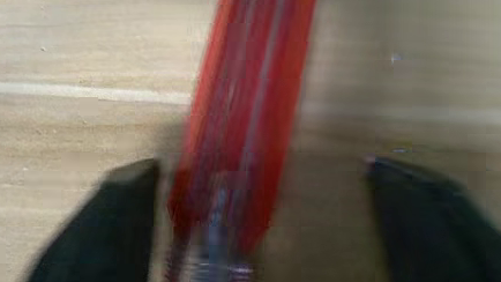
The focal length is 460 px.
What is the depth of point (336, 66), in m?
0.12
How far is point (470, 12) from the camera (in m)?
0.12
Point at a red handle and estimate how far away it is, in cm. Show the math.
Pixel: (245, 112)
Edges: (183, 143), (282, 165)
Size in pixels = √((282 - 183)² + (165 - 143)²) = 101 px
Real size ≈ 2.3 cm
Distance = focal length × real size / size in pixels = 460 × 2.3 / 101 = 10.5 cm
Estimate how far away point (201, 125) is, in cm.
10.1
